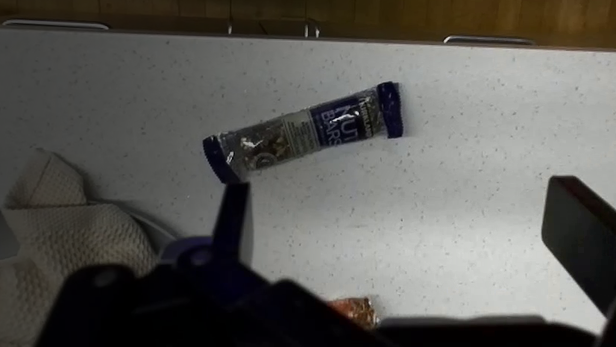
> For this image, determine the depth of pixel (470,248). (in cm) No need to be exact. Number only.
51
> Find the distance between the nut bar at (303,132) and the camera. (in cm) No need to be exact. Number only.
43
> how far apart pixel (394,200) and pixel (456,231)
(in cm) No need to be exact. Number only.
7
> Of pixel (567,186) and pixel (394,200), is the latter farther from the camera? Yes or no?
Yes.
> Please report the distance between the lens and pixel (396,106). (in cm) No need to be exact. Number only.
44
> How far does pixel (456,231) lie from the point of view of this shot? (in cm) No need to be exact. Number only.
50
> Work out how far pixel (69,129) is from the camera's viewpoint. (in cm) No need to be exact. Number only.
43
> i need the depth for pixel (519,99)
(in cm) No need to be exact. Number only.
47
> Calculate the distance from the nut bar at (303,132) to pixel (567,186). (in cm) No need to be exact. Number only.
29
